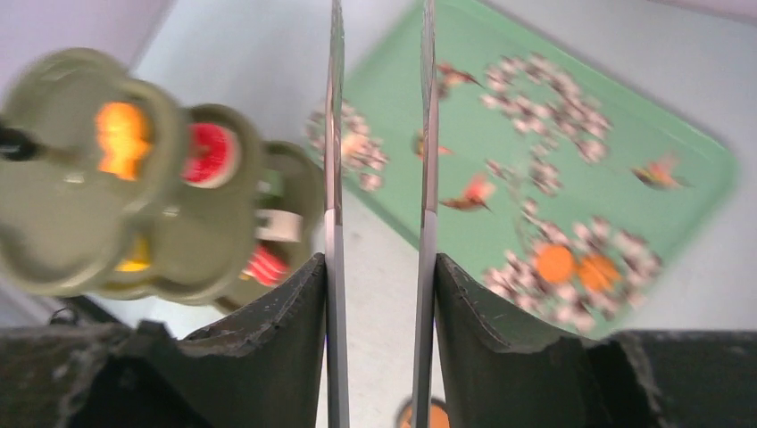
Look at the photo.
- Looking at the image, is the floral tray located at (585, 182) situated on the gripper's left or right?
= right
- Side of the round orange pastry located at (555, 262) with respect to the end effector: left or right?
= right
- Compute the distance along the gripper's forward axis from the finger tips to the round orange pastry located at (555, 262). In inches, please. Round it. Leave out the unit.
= 6
